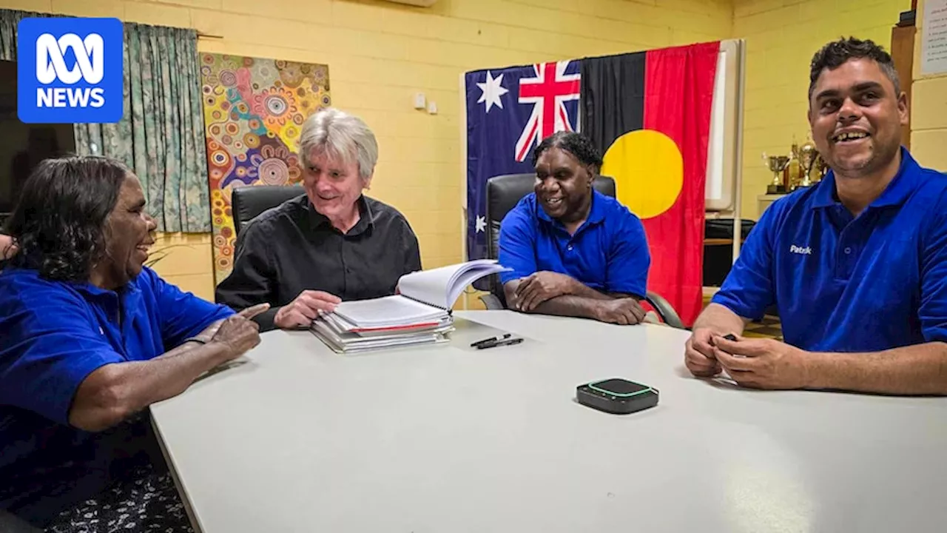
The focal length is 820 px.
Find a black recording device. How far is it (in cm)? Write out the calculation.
Location: (616, 395)
Edge pixels: (575, 394), (657, 397)
Apparent size = sqrt((657 - 575)**2 + (397 - 394)**2) = 82 px
Physical size ~ 14.0 cm
Depth = focal length * physical size / apparent size = 820 * 14.0 / 82 = 140.0 cm
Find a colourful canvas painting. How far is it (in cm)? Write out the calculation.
Location: (254, 131)
Edge pixels: (216, 280), (274, 61)
Apparent size = sqrt((274 - 216)**2 + (280 - 61)**2) = 227 px
Physical size ~ 105.3 cm
Depth = focal length * physical size / apparent size = 820 * 105.3 / 227 = 380.4 cm
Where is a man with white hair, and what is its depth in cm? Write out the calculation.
Location: (322, 233)
Edge pixels: (263, 330), (373, 135)
Apparent size = sqrt((373 - 263)**2 + (330 - 135)**2) = 224 px
Physical size ~ 60.9 cm
Depth = focal length * physical size / apparent size = 820 * 60.9 / 224 = 222.9 cm
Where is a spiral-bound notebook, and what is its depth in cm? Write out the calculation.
Location: (403, 310)
Edge pixels: (324, 340), (506, 269)
Apparent size = sqrt((506 - 324)**2 + (340 - 269)**2) = 195 px
Physical size ~ 44.9 cm
Depth = focal length * physical size / apparent size = 820 * 44.9 / 195 = 188.8 cm
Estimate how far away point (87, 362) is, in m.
1.382
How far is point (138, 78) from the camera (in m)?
3.520
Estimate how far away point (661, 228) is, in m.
3.707
